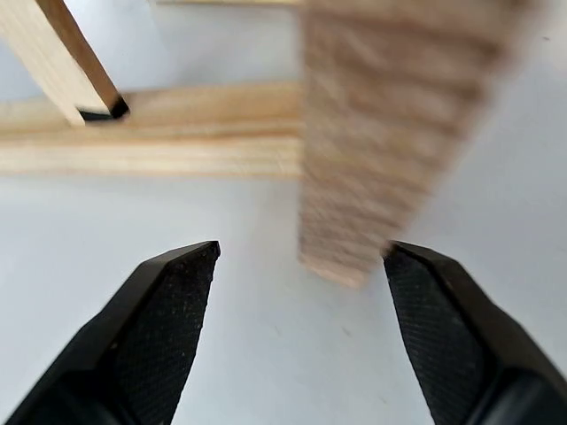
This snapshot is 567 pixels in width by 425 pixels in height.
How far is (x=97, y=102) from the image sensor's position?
135 millimetres

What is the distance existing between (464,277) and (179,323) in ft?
0.239

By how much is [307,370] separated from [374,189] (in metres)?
0.066

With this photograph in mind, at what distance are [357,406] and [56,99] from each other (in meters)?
0.196

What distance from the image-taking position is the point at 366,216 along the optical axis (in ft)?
0.240

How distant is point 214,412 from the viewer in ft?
0.291

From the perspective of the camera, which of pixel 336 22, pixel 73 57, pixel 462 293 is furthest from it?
pixel 73 57

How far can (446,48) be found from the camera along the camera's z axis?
0.127 ft

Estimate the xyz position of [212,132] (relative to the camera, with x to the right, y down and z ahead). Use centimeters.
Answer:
(-3.8, -4.7, 12.8)

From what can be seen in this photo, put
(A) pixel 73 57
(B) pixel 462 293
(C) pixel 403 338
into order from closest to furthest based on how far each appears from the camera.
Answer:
(B) pixel 462 293
(C) pixel 403 338
(A) pixel 73 57

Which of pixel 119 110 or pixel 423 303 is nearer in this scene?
pixel 423 303

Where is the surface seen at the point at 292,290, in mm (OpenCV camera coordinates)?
(0, 24, 105)

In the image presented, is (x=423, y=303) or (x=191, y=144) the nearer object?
(x=423, y=303)

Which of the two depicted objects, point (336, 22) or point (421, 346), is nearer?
point (336, 22)

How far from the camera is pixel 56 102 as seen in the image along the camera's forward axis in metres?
0.140

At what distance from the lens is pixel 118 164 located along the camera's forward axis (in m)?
0.145

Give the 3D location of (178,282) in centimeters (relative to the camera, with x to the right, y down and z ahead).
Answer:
(-3.0, 1.4, 7.1)

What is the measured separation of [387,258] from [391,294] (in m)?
0.020

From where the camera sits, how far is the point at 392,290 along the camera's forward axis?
0.288ft

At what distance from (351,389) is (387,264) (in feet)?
0.140

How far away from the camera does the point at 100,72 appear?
0.131 m

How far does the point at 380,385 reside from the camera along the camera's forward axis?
0.283ft
